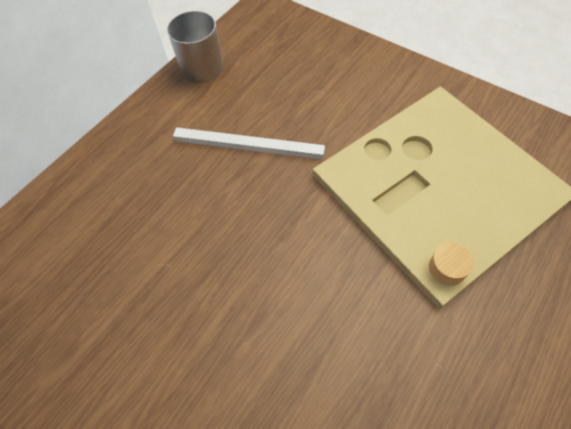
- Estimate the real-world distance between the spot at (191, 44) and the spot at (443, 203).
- 355 mm
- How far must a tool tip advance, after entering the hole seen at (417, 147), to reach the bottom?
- 10 mm
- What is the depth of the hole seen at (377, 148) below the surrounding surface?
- 9 mm
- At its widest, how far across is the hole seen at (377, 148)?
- 32 mm
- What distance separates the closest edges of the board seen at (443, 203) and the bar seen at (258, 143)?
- 10 mm
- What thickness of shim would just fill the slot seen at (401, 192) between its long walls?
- 25 mm
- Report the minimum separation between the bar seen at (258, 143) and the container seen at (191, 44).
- 87 mm
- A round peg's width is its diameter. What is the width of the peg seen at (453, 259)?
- 37 mm
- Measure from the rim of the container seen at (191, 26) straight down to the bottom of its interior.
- 64 mm
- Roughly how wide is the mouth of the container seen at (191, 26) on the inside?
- 60 mm
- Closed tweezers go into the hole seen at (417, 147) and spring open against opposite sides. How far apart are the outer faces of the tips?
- 35 mm
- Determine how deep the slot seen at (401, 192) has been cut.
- 10 mm
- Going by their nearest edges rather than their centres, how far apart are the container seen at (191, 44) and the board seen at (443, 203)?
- 207 mm
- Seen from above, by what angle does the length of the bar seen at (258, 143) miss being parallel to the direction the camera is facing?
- 75°
